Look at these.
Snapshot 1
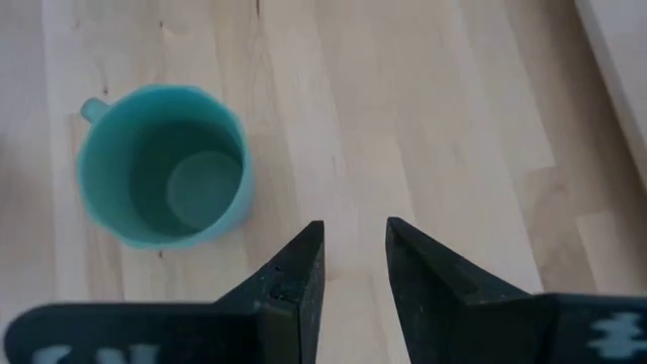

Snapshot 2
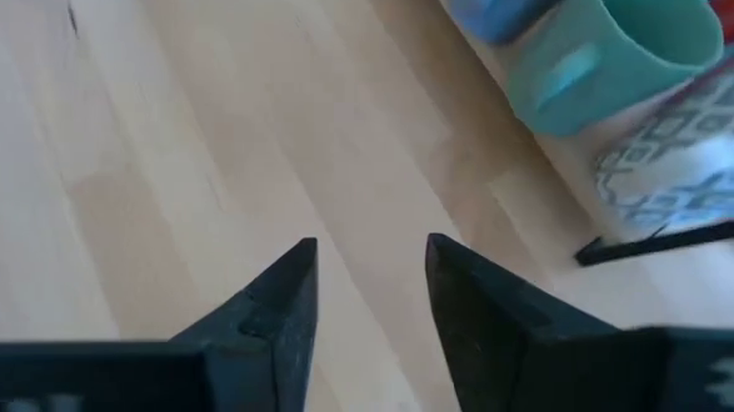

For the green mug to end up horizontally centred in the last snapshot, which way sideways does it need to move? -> Left
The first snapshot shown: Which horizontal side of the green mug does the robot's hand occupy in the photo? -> Right
